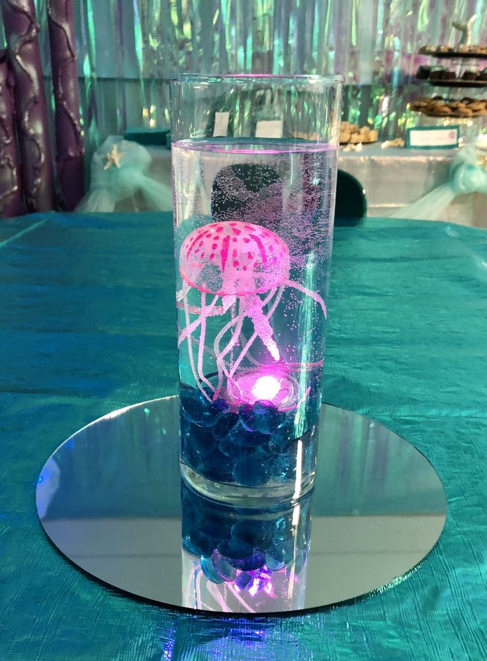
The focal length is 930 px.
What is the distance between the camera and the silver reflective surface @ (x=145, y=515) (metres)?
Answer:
0.564
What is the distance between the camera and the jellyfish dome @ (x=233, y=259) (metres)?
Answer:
0.533
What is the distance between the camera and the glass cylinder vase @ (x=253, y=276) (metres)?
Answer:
0.539
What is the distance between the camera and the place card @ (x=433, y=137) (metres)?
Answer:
2.342
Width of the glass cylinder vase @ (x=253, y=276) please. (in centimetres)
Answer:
8.8
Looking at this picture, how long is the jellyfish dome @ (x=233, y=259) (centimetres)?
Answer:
6.3
